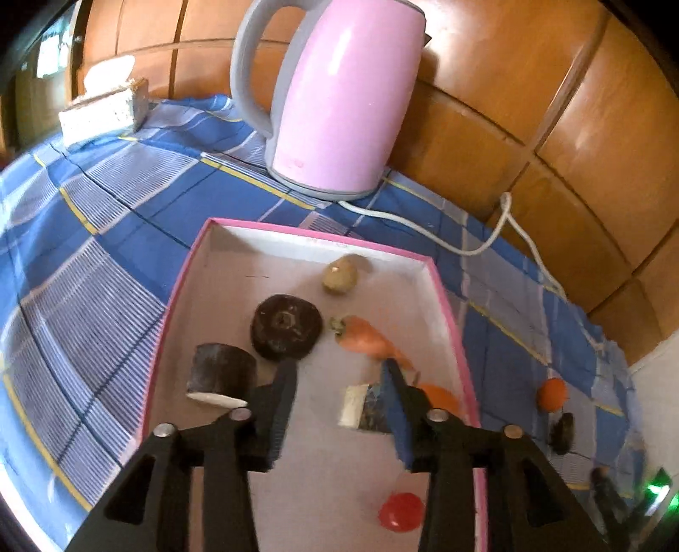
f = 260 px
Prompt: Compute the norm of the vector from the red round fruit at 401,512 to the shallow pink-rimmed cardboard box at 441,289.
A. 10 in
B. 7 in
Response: B

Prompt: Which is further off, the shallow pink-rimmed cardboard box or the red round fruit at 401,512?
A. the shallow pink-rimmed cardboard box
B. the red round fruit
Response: A

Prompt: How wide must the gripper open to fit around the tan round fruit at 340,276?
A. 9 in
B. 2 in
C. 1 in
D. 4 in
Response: C

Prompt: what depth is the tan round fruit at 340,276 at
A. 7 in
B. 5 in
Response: A

